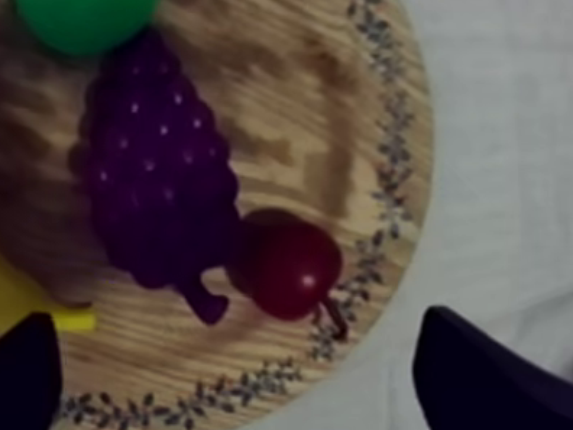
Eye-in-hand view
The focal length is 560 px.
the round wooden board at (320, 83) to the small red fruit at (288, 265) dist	100 mm
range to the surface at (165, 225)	233 mm
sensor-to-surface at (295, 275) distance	261 mm
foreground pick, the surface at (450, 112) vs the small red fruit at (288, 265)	the small red fruit at (288, 265)
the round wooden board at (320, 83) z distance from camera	293 mm
